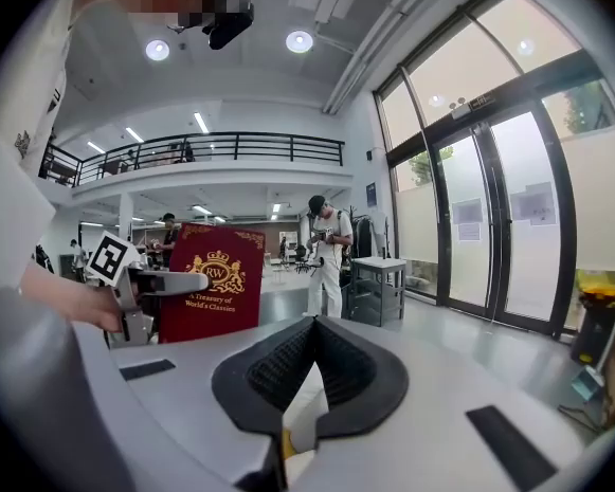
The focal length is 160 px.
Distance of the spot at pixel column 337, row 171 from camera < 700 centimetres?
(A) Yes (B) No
(A)
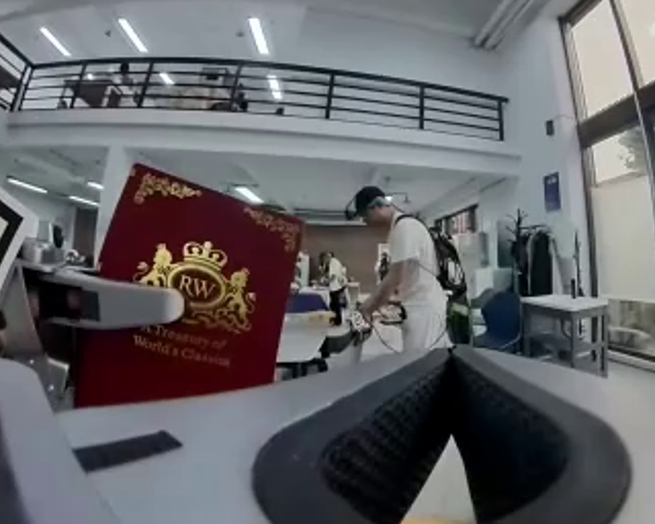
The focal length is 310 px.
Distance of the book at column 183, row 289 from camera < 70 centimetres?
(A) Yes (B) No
(A)
